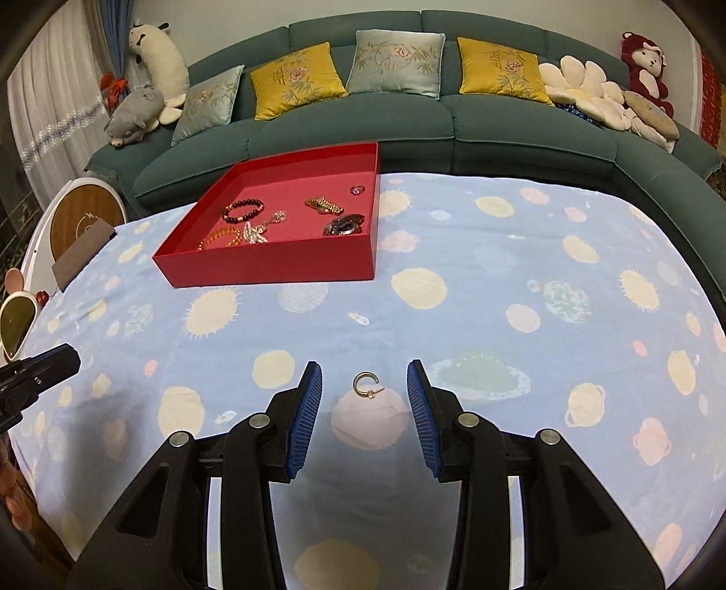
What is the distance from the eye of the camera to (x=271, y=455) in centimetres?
6.4

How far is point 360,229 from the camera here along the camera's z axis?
0.945ft

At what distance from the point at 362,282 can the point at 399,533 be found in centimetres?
19.5

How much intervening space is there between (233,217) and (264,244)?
0.174 m

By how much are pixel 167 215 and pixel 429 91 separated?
107.4 cm

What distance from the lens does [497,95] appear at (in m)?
0.810

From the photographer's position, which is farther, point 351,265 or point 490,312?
point 351,265

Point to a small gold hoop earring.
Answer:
[365, 386]

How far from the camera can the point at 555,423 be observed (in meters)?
0.136

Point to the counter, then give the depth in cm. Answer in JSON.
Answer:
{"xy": [454, 318], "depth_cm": 20.5}

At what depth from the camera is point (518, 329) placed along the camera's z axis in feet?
0.620

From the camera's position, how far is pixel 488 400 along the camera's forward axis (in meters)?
0.158

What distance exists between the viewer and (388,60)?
34.41 inches

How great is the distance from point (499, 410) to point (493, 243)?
169 millimetres

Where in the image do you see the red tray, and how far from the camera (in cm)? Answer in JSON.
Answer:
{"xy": [268, 268], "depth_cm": 24.2}

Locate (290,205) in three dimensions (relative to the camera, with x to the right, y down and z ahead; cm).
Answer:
(-10.0, -12.1, 35.9)

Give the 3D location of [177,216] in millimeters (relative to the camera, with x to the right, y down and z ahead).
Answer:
(-342, -144, 417)

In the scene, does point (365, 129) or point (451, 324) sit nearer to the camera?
point (451, 324)

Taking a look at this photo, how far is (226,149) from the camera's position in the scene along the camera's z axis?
844 mm

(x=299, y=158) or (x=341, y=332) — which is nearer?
(x=341, y=332)
